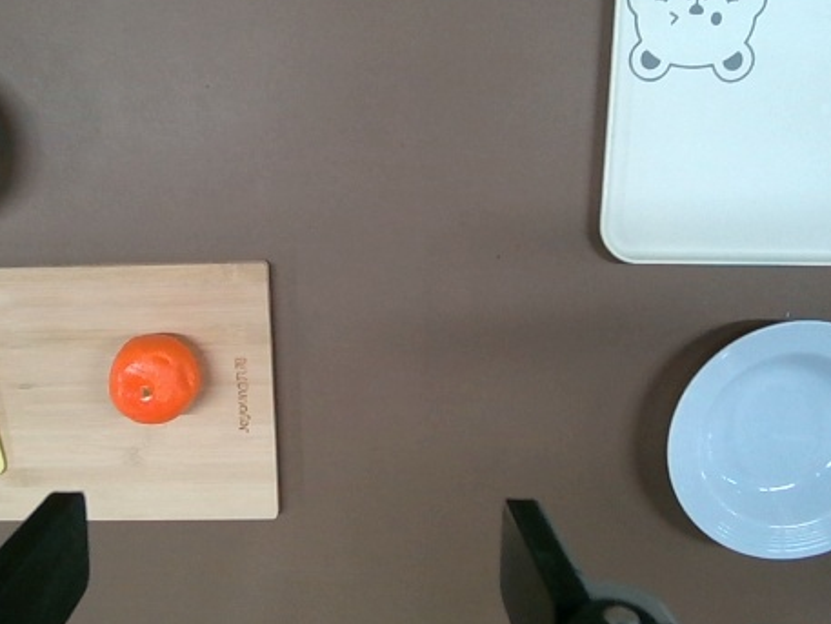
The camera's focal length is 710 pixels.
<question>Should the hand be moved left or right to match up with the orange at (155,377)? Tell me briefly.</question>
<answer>To reach the orange at (155,377), the hand has to go left.</answer>
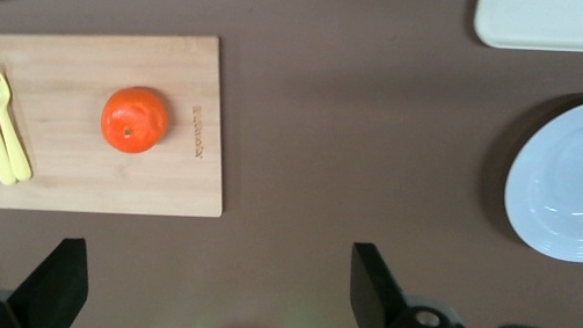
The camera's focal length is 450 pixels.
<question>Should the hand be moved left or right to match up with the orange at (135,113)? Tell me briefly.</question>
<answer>To reach the orange at (135,113), the hand has to go left.</answer>
